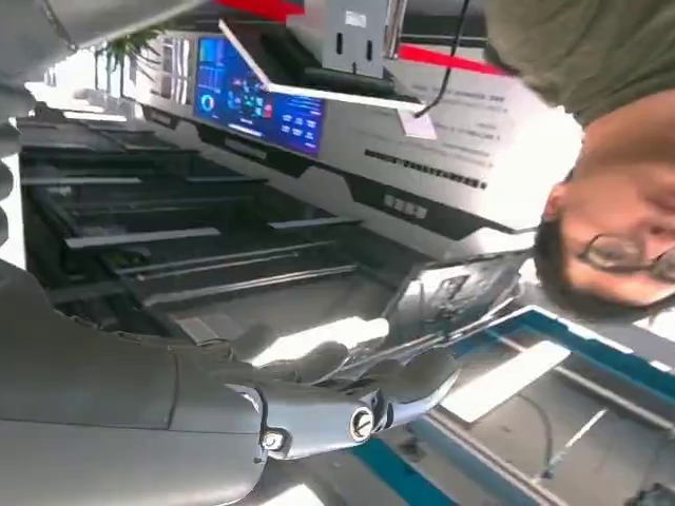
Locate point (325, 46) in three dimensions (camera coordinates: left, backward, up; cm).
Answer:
(3.0, -105.1, 47.5)

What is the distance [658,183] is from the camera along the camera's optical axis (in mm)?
475

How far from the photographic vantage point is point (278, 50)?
1069 millimetres

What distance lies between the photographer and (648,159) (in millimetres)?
486

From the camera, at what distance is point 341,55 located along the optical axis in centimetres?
107.3

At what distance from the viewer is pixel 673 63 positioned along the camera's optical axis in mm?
470

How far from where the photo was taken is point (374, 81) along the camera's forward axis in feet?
3.73

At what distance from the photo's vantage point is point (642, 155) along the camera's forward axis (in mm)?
490

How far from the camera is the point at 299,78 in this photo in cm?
101.4

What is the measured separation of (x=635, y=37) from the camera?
1.509 feet
